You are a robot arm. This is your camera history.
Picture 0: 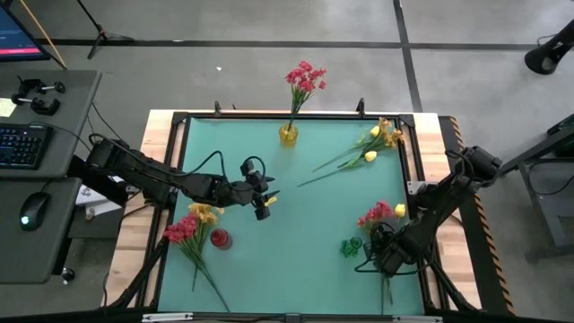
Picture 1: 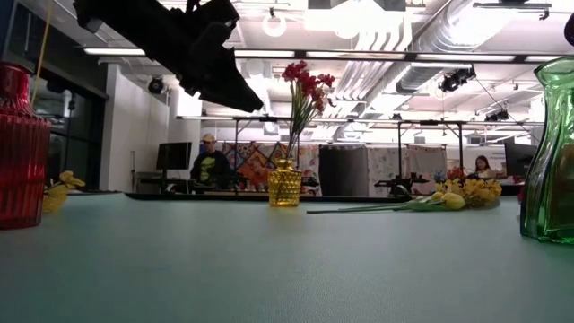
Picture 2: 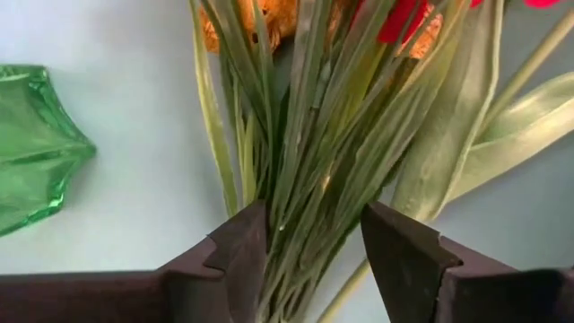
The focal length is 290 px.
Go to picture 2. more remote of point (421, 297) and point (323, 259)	point (323, 259)
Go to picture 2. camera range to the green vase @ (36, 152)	0.107 m
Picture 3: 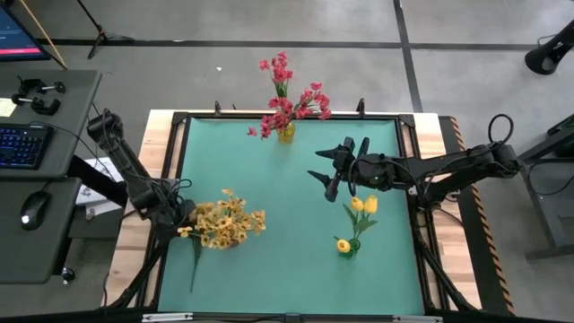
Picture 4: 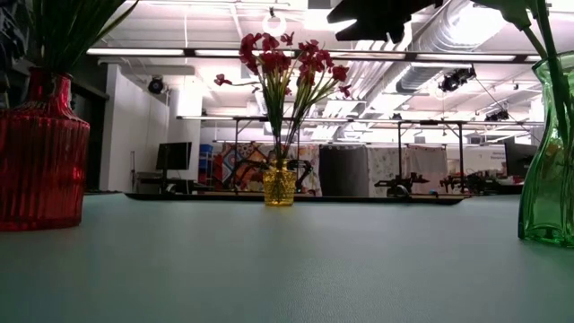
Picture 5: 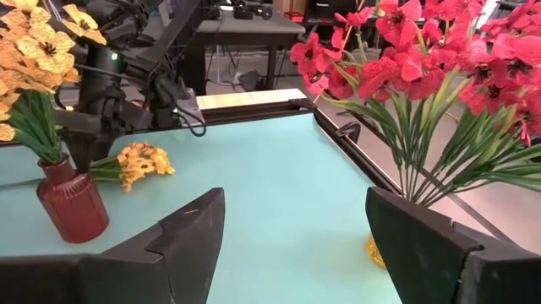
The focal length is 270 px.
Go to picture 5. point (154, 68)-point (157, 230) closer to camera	point (157, 230)
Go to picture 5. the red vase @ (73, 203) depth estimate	0.337 m
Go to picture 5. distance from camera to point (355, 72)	0.231 m
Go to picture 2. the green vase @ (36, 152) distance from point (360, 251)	0.130 m
